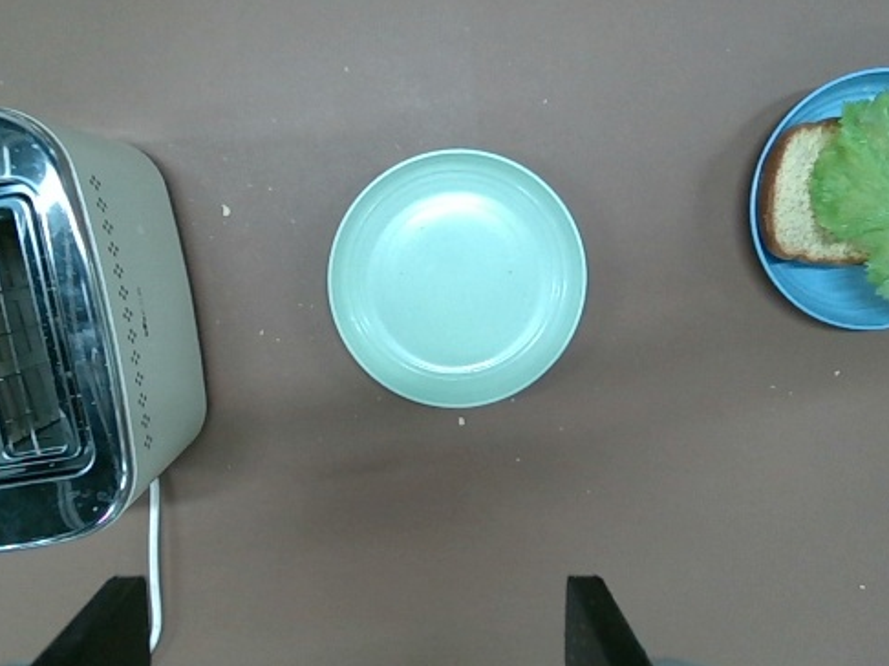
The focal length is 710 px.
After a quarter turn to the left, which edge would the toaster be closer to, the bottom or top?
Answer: Bottom
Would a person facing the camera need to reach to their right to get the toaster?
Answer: Yes
